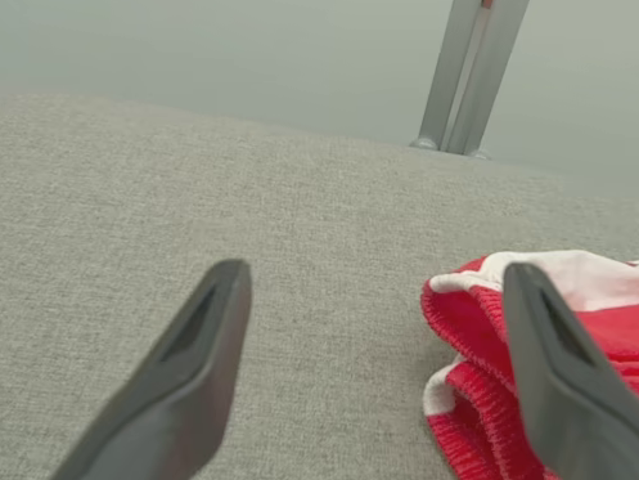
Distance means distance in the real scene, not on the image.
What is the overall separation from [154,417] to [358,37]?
68.9 centimetres

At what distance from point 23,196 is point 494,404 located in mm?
241

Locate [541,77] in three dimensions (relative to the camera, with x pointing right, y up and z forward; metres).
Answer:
(0.262, 0.191, 0.724)

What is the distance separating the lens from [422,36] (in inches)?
27.99

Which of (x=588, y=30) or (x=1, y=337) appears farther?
(x=588, y=30)

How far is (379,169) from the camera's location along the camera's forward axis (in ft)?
1.320

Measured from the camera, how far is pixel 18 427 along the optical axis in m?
0.207

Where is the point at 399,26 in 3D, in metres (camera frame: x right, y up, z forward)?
(0.091, 0.241, 0.705)

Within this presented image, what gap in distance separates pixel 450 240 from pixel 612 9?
19.76 inches

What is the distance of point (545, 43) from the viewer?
0.702 m

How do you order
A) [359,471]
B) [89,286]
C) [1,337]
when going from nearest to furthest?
[359,471]
[1,337]
[89,286]

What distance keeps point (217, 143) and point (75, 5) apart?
0.411 m

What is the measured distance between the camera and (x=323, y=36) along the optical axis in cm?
71.3

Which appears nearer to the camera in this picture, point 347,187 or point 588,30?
point 347,187

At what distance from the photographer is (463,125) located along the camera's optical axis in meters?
0.761

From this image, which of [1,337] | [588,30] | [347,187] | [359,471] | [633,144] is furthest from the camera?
[633,144]

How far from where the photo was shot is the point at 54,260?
0.274 metres

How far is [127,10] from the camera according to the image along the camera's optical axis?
69.8 cm

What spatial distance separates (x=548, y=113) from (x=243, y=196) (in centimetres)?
53.4

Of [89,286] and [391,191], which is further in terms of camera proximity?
[391,191]

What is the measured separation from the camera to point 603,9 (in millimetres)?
680

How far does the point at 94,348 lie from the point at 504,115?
0.629m

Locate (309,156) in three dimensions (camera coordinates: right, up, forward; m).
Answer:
(-0.006, 0.053, 0.399)
